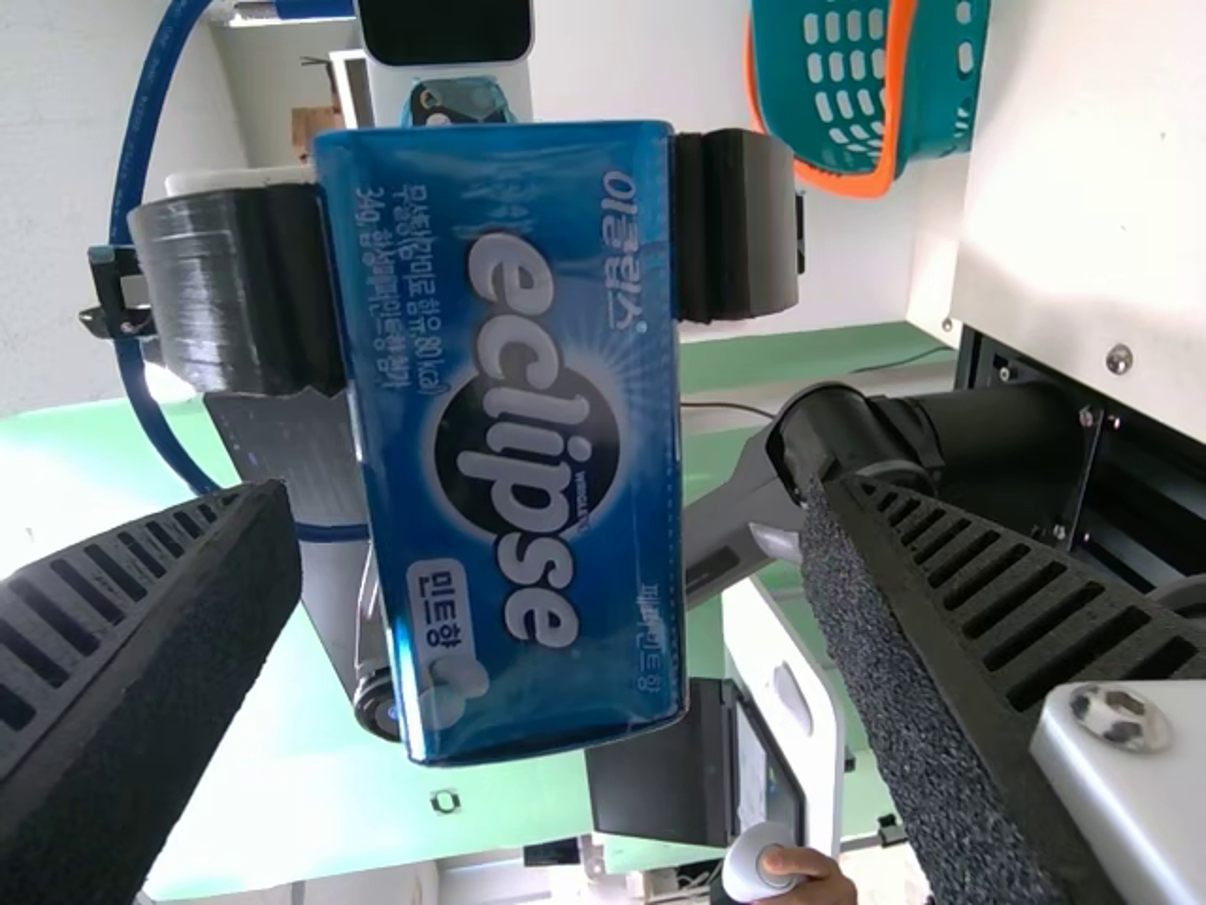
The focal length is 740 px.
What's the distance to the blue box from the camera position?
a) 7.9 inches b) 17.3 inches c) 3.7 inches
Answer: c
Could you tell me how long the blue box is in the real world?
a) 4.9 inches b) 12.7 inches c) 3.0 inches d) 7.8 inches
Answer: c
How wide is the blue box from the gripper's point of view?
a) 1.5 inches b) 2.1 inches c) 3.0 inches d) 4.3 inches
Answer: a
